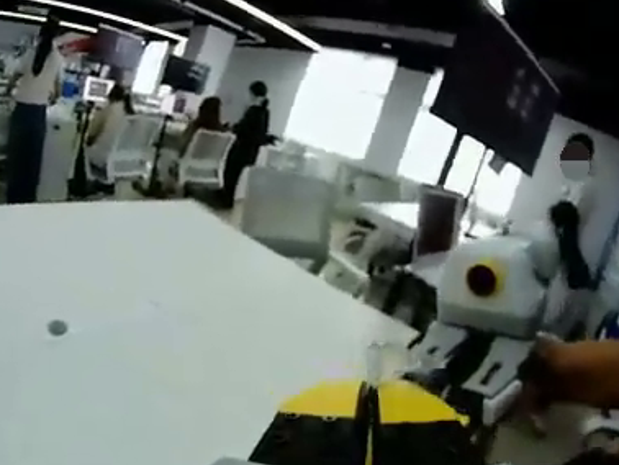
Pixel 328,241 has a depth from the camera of 1.71 m.
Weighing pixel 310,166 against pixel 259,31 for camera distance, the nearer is pixel 310,166.
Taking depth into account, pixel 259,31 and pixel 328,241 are 5.39 m apart.
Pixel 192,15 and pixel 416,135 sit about 4.89 m from each other.
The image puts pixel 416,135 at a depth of 4.59 m.
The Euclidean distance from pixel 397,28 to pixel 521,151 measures 3.69 m.
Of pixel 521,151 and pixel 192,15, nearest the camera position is pixel 521,151.
